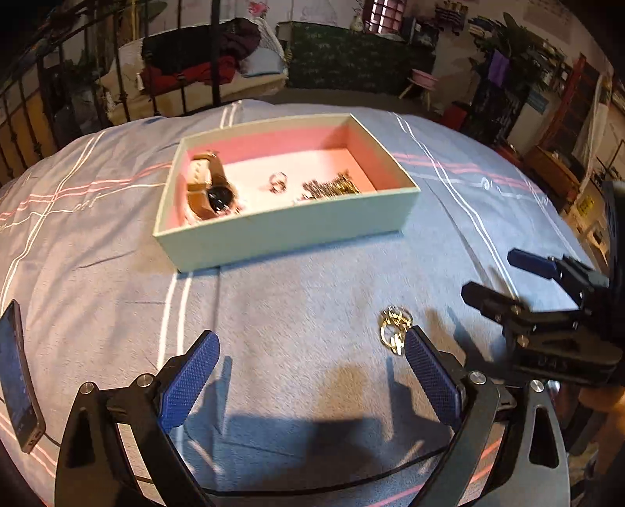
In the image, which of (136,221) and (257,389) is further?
(136,221)

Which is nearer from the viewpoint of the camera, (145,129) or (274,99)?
(145,129)

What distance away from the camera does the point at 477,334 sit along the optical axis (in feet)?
0.52

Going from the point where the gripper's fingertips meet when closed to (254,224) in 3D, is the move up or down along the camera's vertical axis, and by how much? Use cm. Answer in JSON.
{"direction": "up", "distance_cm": 6.0}

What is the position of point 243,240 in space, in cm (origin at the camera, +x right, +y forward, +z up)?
(-4.8, 16.4, 1.6)

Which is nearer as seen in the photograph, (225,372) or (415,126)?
(225,372)

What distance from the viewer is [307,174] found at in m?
0.25

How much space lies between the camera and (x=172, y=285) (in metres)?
0.17

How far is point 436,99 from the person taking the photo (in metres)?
2.19

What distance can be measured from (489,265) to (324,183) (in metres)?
0.20

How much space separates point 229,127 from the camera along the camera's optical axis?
0.727 ft

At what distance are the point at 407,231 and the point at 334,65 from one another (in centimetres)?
248.5

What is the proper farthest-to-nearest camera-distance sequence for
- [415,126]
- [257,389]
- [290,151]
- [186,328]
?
[415,126] > [290,151] > [186,328] > [257,389]

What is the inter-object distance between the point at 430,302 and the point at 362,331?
0.210ft

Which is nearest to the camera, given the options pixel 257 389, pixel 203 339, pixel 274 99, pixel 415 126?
pixel 203 339

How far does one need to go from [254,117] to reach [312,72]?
7.168 ft

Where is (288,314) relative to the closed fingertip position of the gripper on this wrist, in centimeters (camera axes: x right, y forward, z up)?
(-1.6, 2.8, 0.0)

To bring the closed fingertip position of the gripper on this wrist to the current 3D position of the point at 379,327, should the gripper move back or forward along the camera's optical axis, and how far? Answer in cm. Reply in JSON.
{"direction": "forward", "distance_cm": 2.7}

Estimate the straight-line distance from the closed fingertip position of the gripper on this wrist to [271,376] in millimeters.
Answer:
41

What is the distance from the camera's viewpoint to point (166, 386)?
6.3 centimetres

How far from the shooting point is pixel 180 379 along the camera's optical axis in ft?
0.23

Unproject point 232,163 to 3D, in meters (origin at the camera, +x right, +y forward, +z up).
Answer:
(-0.094, 0.255, 0.117)

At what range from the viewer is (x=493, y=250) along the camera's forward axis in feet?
0.71

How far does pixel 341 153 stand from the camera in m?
0.28

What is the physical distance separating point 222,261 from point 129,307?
0.286ft

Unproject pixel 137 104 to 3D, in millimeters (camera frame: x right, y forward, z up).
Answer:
(-931, 800, 844)

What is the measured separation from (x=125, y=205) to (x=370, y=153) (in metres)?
0.28
